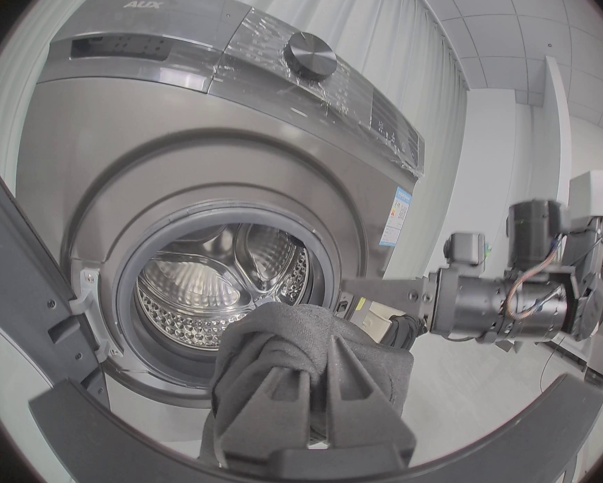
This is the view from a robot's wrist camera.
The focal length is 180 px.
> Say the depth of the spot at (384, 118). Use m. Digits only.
0.219
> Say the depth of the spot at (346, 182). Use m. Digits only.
0.231
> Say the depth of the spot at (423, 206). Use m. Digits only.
1.467
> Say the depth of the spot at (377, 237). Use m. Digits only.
0.308
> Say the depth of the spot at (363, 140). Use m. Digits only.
0.214
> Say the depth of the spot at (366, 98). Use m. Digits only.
0.195
